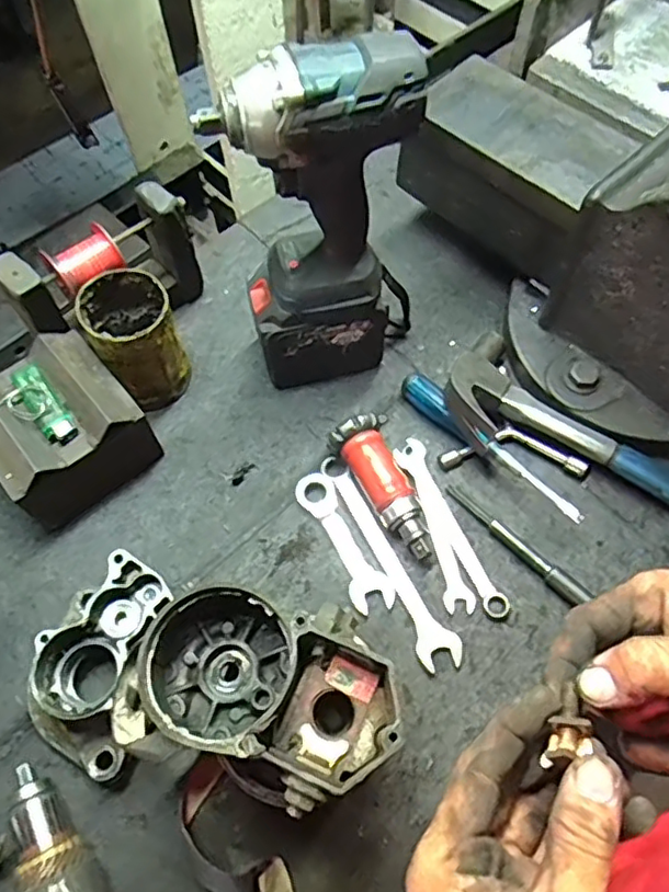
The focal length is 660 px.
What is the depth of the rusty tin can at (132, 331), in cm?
59.4
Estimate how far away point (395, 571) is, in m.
0.554
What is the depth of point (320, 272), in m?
0.488
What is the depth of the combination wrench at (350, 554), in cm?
56.2
